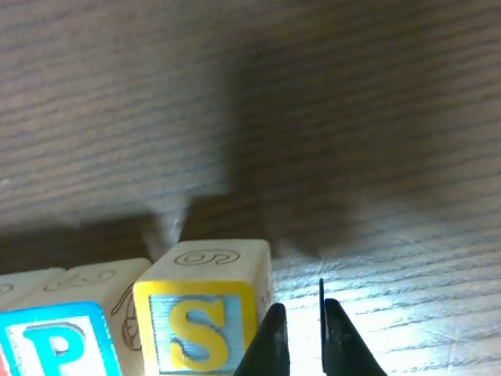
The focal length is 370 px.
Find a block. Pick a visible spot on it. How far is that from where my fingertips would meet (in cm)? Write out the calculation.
Where the fingertips would meet: pixel (295, 336), depth ~ 9.5 cm
Block: pixel (203, 298), depth ~ 8.8 cm
Ahead = object depth - fingertip depth = 8.8 - 9.5 = -0.7 cm
Right of the fingertips ~ -2.2 cm
Down from the fingertips ~ -1.2 cm
Distance = sqrt(ahead**2 + right**2 + down**2) = sqrt((-0.7)**2 + (-2.2)**2 + (-1.2)**2) = 2.6 cm
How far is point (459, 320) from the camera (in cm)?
11.8
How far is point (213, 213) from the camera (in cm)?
11.4
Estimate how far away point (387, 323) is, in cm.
11.9
